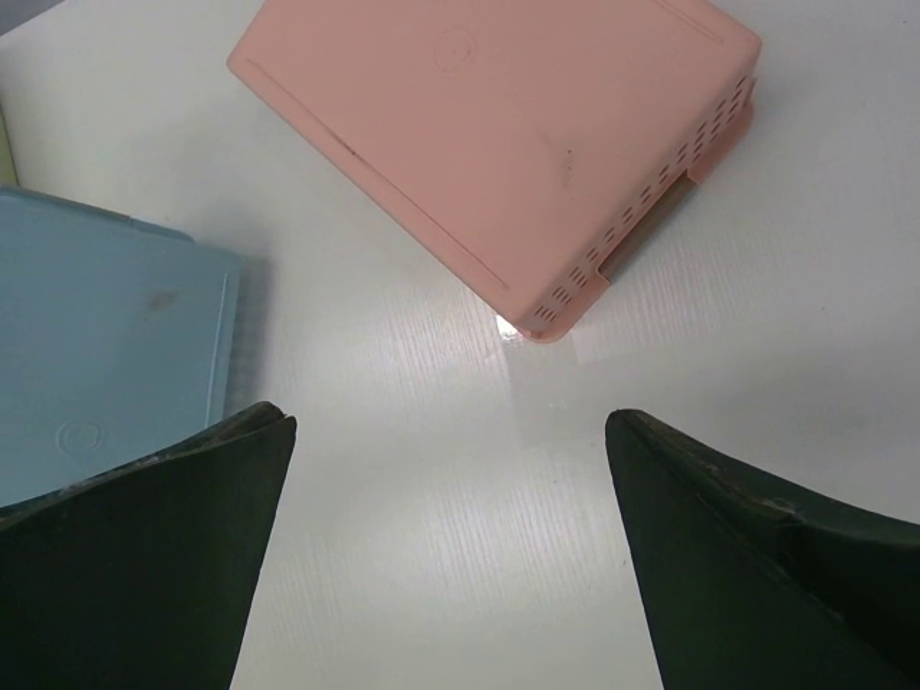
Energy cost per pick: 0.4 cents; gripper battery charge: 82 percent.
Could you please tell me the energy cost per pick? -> The energy cost per pick is 0.4 cents.
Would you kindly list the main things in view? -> Pink bin, blue bin, dark gripper fingers, pale tabletop
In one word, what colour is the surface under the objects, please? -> White
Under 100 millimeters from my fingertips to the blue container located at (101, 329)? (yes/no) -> No
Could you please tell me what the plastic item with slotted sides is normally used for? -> Storing and organising small items
